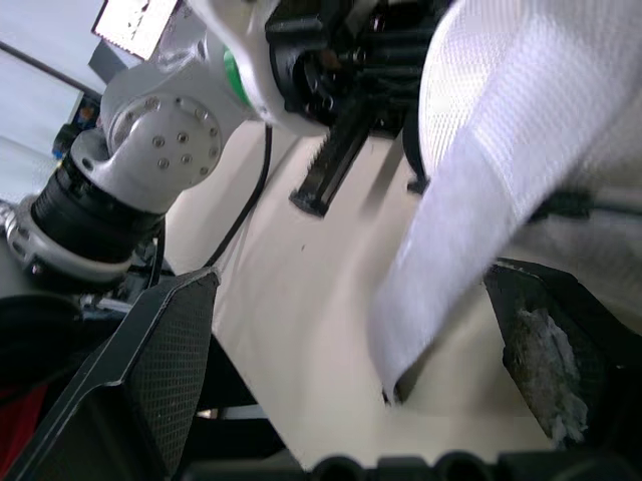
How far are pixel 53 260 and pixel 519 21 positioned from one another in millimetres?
214

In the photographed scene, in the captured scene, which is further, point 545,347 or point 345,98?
point 345,98

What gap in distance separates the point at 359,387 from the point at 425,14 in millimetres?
122

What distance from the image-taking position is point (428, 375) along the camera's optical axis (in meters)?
0.122

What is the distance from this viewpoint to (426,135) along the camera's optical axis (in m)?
0.096

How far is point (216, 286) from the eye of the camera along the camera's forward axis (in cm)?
10.3

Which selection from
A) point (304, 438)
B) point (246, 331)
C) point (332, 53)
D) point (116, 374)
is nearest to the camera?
point (116, 374)

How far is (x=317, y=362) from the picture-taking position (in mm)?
166

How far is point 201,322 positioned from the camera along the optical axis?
8.9cm

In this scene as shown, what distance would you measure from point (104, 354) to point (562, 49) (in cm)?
8.9

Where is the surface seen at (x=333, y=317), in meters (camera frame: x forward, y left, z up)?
(0.168, -0.005, -0.032)

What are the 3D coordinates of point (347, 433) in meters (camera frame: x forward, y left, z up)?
(0.139, -0.009, -0.068)

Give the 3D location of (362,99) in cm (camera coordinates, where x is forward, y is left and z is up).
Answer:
(13.4, -1.4, 4.9)

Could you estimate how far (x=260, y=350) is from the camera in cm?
20.3

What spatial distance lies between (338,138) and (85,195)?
5.12 inches

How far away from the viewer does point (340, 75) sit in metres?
0.132

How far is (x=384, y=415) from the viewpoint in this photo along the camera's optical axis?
0.129 m

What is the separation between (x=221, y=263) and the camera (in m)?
0.280

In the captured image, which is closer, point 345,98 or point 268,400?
point 345,98

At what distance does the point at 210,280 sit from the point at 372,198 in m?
0.097

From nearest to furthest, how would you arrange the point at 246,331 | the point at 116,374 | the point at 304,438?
1. the point at 116,374
2. the point at 304,438
3. the point at 246,331

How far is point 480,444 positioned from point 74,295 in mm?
212

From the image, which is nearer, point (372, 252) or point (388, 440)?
point (388, 440)
